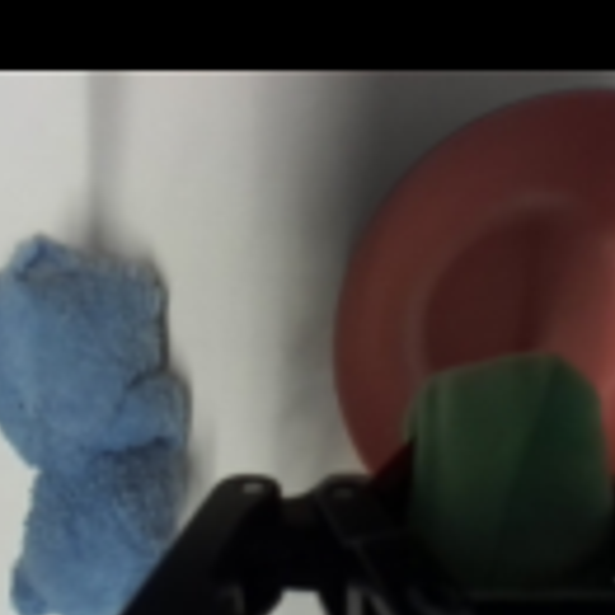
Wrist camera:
1. Could you estimate how far the point at (246, 237) is from the camera? Give it in cm. Tell me briefly.
Maybe 26.1 cm.
2. How far does the point at (185, 185) lie from the point of view of this shot? Give it in cm. Tell me briefly.
26.1 cm from the camera.
3. From the viewpoint of this shot, is the point at (72, 227) under 10 cm away? Yes or no?
no
4. Depth-wise, the point at (16, 499) or the point at (138, 284): which comes first? Answer in a sentence.
The point at (138, 284) is closer to the camera.
